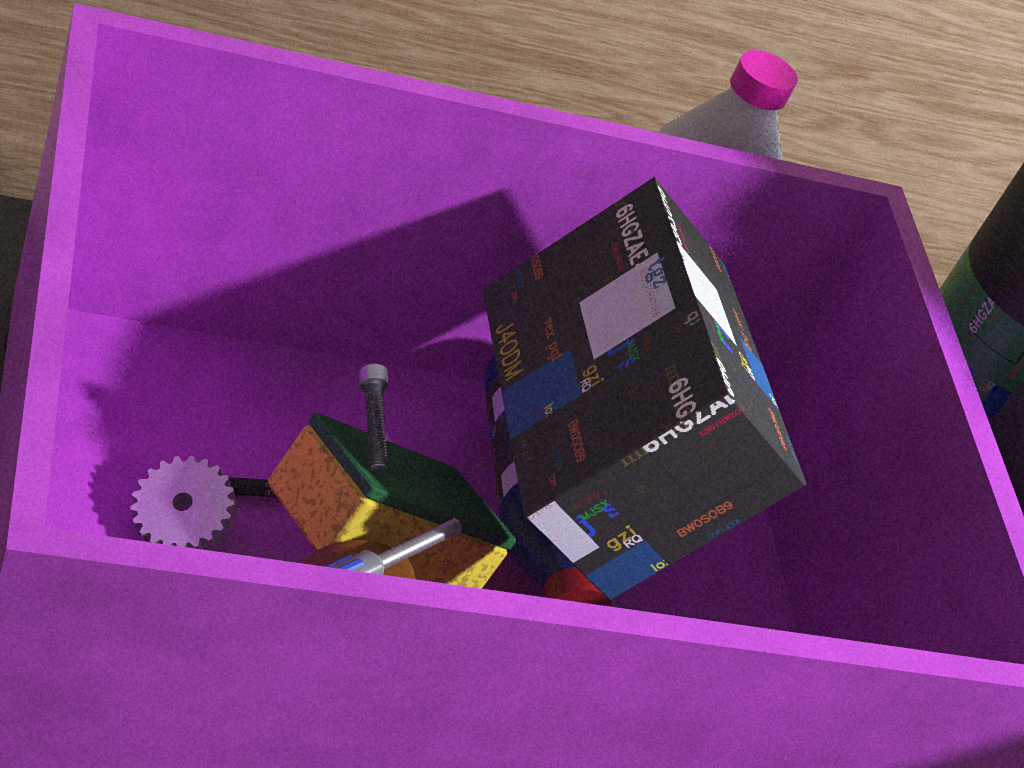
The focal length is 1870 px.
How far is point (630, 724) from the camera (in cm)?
68.9
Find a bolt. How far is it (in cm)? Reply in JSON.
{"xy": [374, 391], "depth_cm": 79.6}
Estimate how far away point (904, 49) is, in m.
1.344
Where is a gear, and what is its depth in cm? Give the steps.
Pixel: (179, 493)
Edges: (133, 494), (235, 508)
Size in the image = sqrt((235 - 133)**2 + (508 - 494)**2) = 103 px
True size ~ 4.5 cm
Distance from the camera = focal length * true size / size in the image = 1870 * 4.5 / 103 = 81.7 cm
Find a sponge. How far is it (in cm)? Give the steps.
Pixel: (387, 502)
Edges: (278, 465), (504, 556)
Size in the image = sqrt((504 - 278)**2 + (556 - 465)**2) = 244 px
True size ~ 10.8 cm
Distance from the camera = focal length * true size / size in the image = 1870 * 10.8 / 244 = 82.8 cm
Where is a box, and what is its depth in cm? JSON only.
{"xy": [635, 393], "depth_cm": 74.6}
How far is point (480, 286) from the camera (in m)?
0.919
